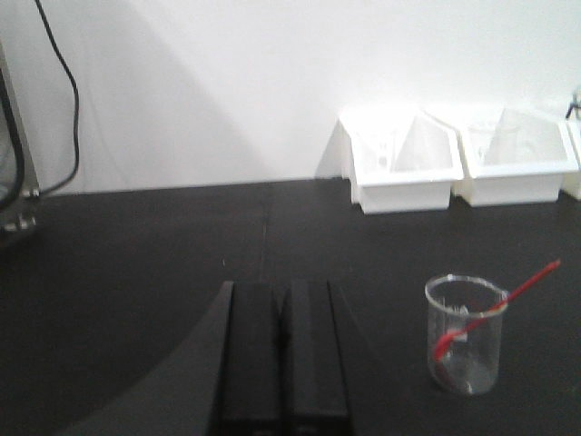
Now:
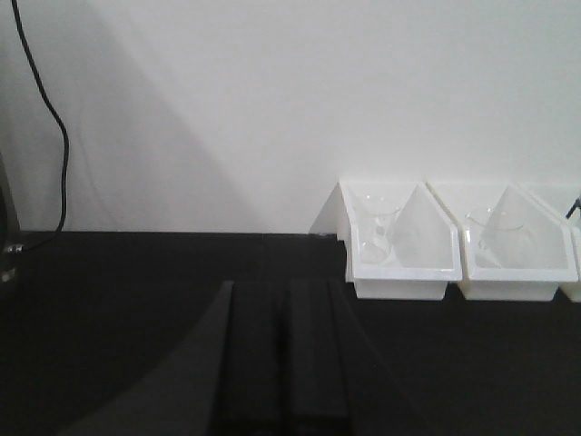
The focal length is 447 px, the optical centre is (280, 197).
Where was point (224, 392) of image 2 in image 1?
on the gripper
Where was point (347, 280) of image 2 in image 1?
[353, 202]
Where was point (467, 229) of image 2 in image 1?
[466, 135]
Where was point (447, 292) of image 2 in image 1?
[451, 201]
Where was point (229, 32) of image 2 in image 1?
out of view
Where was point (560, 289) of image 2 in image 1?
[563, 189]
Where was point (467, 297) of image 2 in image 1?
[471, 203]
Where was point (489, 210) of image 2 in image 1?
[488, 135]
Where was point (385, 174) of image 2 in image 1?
[383, 109]
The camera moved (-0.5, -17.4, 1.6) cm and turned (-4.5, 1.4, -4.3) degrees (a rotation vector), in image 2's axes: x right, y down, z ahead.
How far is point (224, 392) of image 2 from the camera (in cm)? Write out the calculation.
Same point in image 1: it moves with the camera, so can't triangulate
Estimated depth ≈ 7.6 cm
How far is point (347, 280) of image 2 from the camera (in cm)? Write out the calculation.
Same point in image 1: (353, 202)
Lens distortion: small
With the camera's turn undone = (353, 202) rotated by (4.5, -1.4, 4.3) degrees = (343, 172)
Shift in y = 172 - 280 = -108 px
Pixels from centre = 172 - 197 = -25 px
Depth = (focal length × move down - pixels from centre × move ahead) / shift = (447 × (-17.4) - (-25) × 1.6) / (-108) = (-7777.8 - (-40)) / (-108) = -7737.8 / (-108) = 71.6 cm
